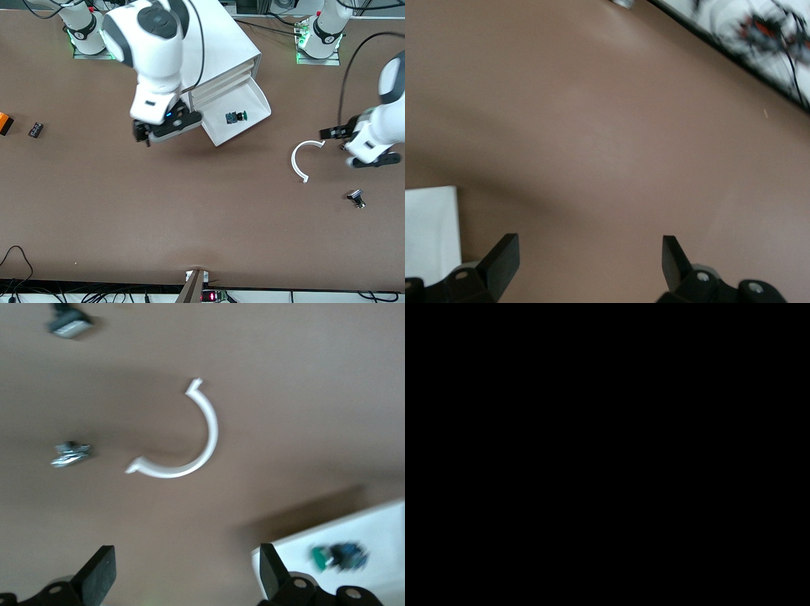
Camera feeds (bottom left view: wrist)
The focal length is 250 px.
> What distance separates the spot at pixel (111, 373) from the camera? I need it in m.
Approximately 0.378 m.
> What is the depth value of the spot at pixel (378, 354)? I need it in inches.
14.5 in or so.
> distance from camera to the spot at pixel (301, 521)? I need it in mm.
Looks like 485 mm.
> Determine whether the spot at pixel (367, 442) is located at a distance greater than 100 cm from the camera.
No
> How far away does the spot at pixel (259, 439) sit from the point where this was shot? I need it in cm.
It's 42.0 cm away.
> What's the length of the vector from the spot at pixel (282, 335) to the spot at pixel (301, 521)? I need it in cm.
About 34.1 cm.
